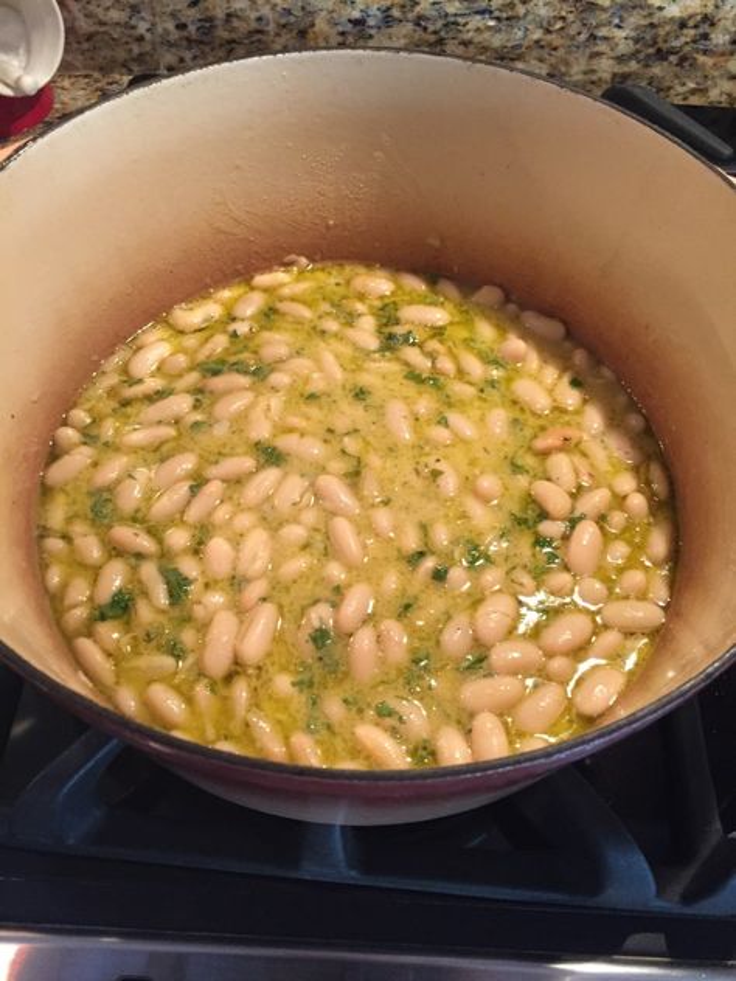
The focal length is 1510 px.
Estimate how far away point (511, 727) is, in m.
0.405
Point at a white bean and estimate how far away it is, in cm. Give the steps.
Location: (256, 634)
Endpoints: (243, 663), (272, 603)
Apparent size = sqrt((272 - 243)**2 + (663 - 603)**2) = 67 px
Physical size ~ 1.8 cm
Depth = focal length * physical size / apparent size = 1510 * 1.8 / 67 = 40.6 cm
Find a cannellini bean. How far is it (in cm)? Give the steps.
Location: (632, 615)
Endpoints: (601, 613), (663, 618)
Apparent size = sqrt((663 - 601)**2 + (618 - 613)**2) = 62 px
Physical size ~ 1.8 cm
Depth = focal length * physical size / apparent size = 1510 * 1.8 / 62 = 43.8 cm
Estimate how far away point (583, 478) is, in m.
0.461
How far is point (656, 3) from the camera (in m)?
0.516
